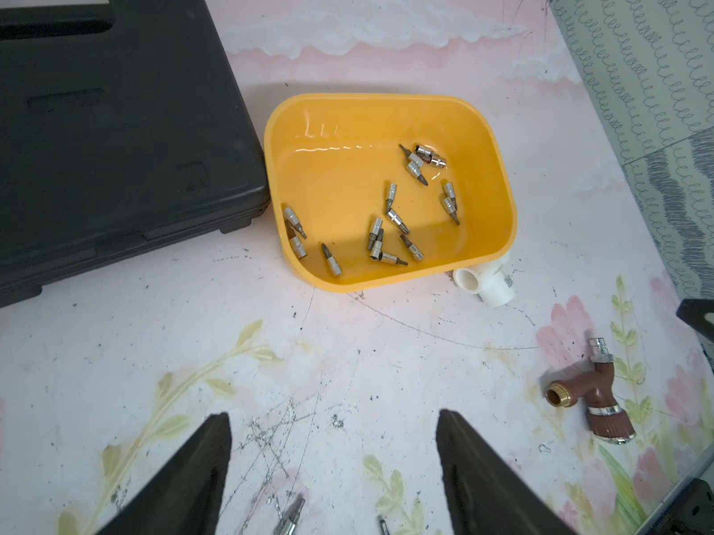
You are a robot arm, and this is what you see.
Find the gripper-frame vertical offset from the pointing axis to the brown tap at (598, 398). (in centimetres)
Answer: It's 20.5 centimeters down.
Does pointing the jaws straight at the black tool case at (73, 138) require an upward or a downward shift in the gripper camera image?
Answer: Direction: up.
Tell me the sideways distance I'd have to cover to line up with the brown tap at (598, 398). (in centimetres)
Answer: For the brown tap at (598, 398): 30.9 centimeters right.
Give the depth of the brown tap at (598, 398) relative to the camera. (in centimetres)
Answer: Its depth is about 35.0 centimeters.
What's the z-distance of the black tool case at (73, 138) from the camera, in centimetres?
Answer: It's 19.9 centimeters away.
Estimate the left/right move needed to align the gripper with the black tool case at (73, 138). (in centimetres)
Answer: Approximately 17.2 centimeters left.
